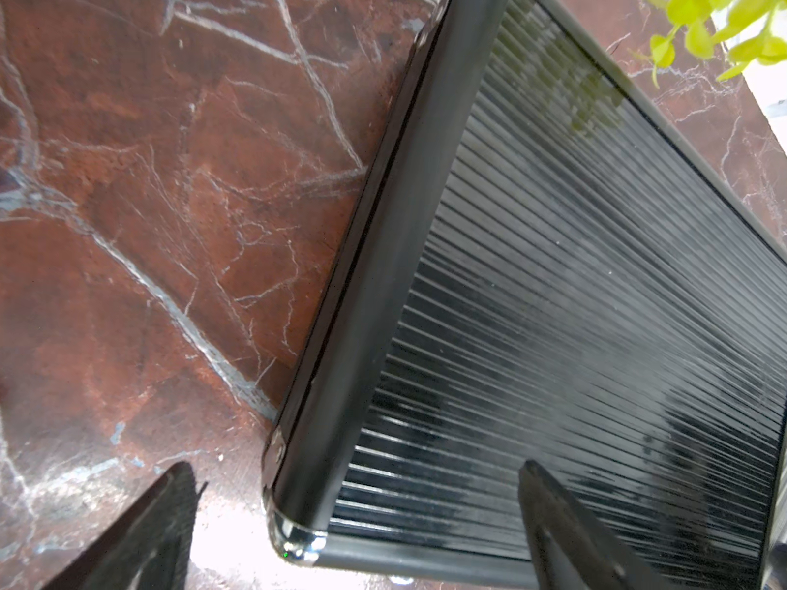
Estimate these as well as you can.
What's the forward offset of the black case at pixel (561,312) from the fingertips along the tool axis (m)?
Approx. 0.054 metres.
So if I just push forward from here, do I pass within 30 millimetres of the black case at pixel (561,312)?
No
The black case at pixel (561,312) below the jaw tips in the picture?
No.
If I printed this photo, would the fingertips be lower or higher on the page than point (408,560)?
Higher.
